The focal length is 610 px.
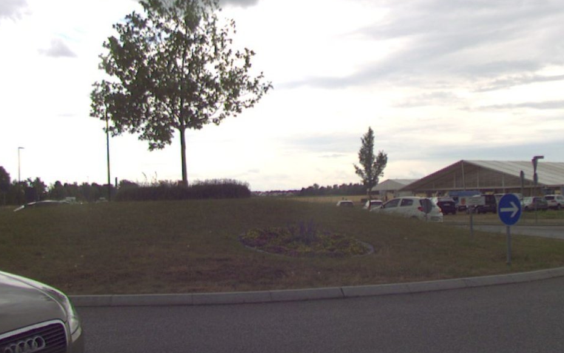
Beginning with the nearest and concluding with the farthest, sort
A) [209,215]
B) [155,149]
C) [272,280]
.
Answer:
[272,280], [209,215], [155,149]

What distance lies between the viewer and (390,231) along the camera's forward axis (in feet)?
45.9

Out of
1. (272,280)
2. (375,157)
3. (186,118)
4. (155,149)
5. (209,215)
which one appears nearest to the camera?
(272,280)

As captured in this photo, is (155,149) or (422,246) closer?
(422,246)

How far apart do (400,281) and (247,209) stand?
6517 mm

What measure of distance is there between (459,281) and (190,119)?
1226 centimetres

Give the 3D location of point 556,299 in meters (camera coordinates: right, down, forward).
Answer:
(3.53, 1.55, 7.95)

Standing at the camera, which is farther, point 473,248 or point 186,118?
point 186,118

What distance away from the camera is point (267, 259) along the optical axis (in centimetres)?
1044

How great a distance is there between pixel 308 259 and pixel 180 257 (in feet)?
7.28

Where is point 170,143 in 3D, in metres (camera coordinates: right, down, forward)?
(-3.30, -0.93, 17.83)

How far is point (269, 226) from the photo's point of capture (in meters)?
13.6

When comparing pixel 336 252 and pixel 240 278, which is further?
pixel 336 252

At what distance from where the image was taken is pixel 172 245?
11.2 meters

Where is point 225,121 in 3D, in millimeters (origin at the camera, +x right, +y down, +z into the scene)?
(-2006, -1897, 21315)

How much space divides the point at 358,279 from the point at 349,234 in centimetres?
412

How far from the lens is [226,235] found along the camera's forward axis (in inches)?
470

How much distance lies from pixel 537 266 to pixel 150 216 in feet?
27.3

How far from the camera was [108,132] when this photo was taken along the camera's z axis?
1901 centimetres

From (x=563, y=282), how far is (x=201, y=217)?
7686 millimetres

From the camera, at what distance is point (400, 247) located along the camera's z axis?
12.4m

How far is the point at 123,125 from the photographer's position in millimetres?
19099

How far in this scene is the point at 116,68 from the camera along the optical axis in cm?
2039
